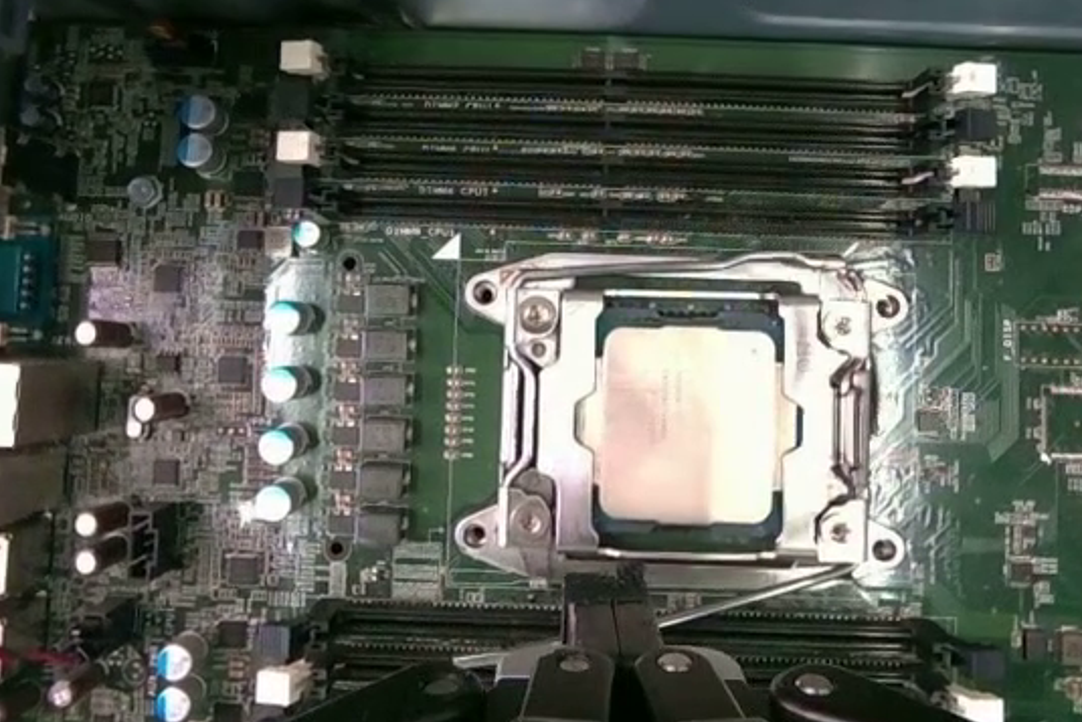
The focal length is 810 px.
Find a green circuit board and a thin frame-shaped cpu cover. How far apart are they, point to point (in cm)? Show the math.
Green circuit board: at (1044, 381), depth ≈ 18.6 cm
Thin frame-shaped cpu cover: at (547, 300), depth ≈ 18.0 cm
Offset across the image ≈ 11.8 cm
Depth offset = 18.6 - 18.0 = 0.6 cm
Straight-line distance = √(offset across the image² + depth offset²) = √(11.8² + 0.6²) = 11.8 cm
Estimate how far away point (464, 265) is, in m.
0.188
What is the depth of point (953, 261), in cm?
18.8
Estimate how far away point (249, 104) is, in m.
0.190
